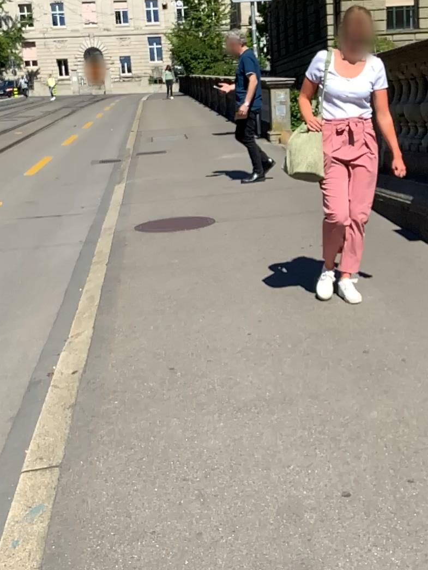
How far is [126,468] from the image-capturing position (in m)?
3.17

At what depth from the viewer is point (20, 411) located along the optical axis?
12.3 ft

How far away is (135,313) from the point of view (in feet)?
16.5

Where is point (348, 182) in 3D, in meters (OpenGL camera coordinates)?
(0.75, 0.57, -4.82)

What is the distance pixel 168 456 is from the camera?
322cm

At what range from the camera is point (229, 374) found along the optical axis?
4.00m

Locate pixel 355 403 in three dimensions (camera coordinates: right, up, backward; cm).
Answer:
(58, -48, -354)

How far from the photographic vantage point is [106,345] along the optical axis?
4539mm

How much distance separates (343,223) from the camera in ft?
16.1

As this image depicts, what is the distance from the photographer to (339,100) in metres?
4.80

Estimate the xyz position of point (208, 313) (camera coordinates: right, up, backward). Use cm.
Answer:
(-3, -16, -494)

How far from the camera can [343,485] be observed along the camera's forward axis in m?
2.87
